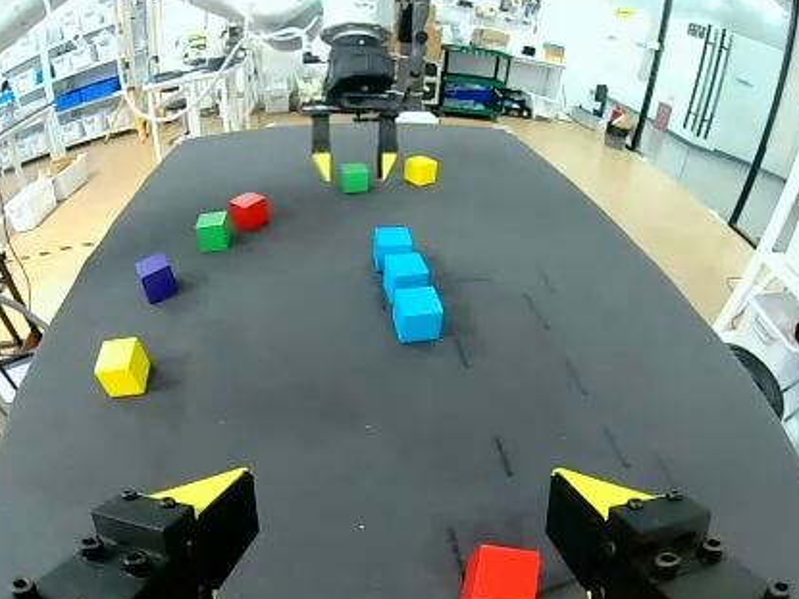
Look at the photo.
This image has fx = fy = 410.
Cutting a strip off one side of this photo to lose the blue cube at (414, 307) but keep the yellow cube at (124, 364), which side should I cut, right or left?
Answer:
right
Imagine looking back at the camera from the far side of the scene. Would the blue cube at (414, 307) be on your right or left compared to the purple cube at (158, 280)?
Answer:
left
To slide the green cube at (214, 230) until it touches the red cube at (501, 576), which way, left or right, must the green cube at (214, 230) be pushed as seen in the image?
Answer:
right
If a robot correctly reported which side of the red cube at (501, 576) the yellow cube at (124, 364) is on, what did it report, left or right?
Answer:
left
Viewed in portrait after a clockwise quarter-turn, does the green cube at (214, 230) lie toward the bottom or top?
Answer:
top
